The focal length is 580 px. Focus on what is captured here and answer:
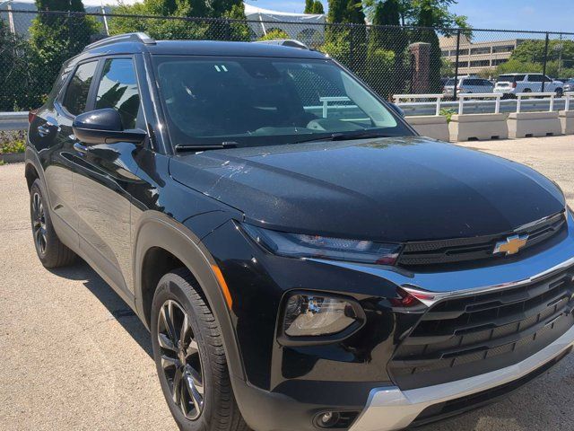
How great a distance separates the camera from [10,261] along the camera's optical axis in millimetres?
5348

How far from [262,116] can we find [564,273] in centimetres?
180

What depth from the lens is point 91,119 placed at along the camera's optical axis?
3045 millimetres

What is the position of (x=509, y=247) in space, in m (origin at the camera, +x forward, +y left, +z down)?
(2.26, -0.87, 0.12)

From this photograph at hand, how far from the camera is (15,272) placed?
5062 millimetres

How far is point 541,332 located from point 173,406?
5.53 ft

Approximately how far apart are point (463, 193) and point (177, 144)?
4.64ft

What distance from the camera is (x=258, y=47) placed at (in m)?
3.95

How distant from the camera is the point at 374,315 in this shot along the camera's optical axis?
6.55 feet

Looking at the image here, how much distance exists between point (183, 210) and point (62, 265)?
120 inches

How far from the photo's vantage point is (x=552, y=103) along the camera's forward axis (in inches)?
716

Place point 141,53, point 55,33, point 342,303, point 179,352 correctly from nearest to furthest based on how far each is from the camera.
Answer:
point 342,303 < point 179,352 < point 141,53 < point 55,33

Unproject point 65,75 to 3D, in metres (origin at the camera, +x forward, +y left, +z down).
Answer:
(4.77, 1.82, -1.15)

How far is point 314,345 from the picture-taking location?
2.02 metres

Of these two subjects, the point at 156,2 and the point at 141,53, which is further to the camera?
the point at 156,2

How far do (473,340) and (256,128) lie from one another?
1.69 metres

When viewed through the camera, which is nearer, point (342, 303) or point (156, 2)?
point (342, 303)

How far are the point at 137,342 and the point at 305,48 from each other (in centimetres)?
244

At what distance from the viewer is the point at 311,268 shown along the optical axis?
2.02 meters

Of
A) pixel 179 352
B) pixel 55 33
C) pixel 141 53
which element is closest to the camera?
pixel 179 352

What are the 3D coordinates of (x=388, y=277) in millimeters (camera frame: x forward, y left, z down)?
(2027, -357, 215)

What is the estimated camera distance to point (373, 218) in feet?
7.12
